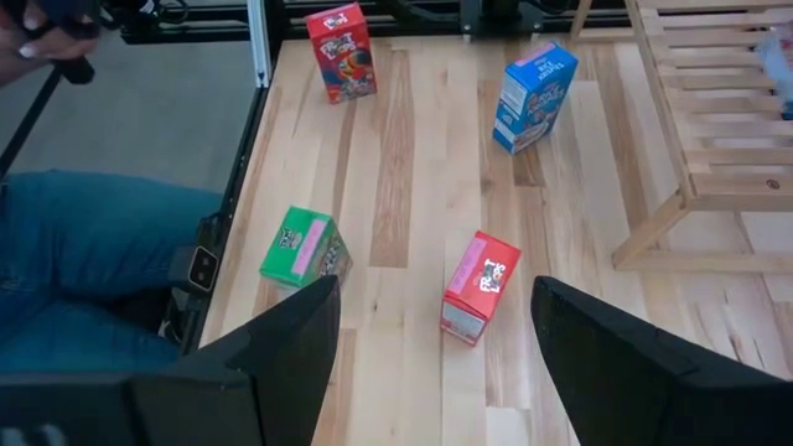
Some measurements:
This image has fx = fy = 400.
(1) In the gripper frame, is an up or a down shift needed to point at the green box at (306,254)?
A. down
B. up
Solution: A
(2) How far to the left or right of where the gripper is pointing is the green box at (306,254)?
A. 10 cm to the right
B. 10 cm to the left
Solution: B
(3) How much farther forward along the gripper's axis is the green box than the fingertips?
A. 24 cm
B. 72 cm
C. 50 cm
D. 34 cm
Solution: A
